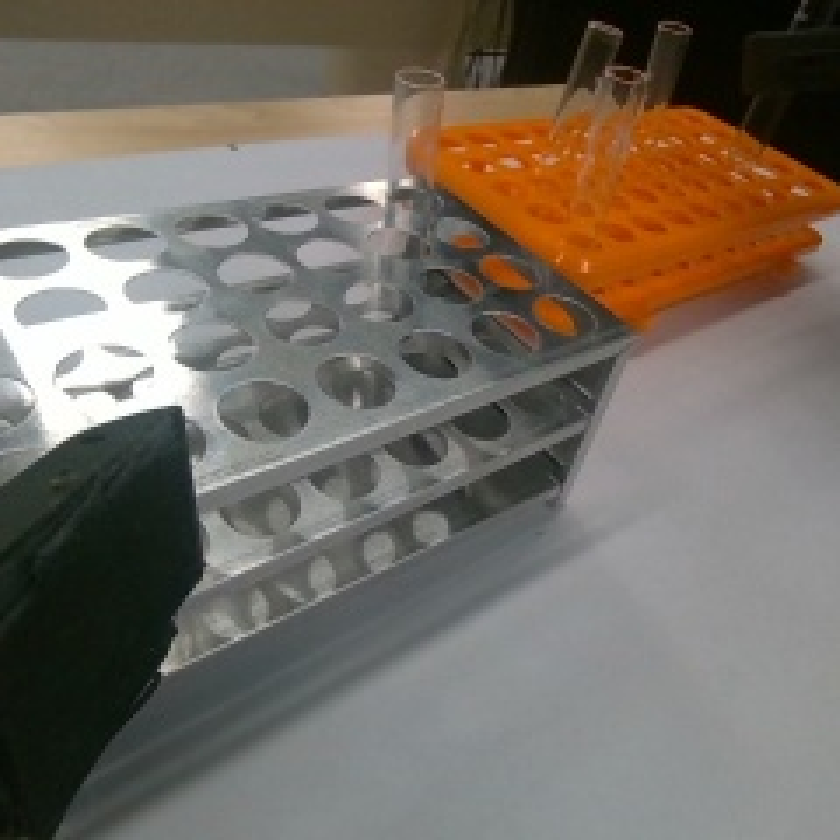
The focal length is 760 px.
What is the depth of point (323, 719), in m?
0.189
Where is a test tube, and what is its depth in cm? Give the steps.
Position in the image: (421, 82)
Opposite edges: (410, 229), (419, 68)
Size in pixels = √((419 − 410)² + (229 − 68)²) = 161 px
Physical size ≈ 4.8 cm
Depth = focal length × physical size ÷ size in pixels = 760 × 4.8 ÷ 161 = 22.7 cm
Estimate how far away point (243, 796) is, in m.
0.172
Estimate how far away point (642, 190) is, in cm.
36.7
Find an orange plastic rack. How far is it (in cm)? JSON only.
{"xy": [715, 208], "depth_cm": 36.9}
